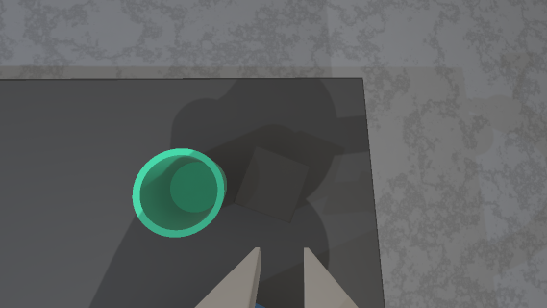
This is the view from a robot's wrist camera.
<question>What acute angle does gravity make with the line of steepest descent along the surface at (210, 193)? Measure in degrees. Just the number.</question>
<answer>90</answer>
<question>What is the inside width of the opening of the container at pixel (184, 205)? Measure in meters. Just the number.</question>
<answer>0.042</answer>
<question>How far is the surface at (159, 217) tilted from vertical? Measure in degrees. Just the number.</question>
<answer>2</answer>
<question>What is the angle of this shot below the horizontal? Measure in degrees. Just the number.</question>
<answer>84</answer>
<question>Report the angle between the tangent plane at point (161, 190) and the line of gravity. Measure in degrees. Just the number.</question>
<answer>2</answer>
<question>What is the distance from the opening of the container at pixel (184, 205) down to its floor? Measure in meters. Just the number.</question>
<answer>0.057</answer>
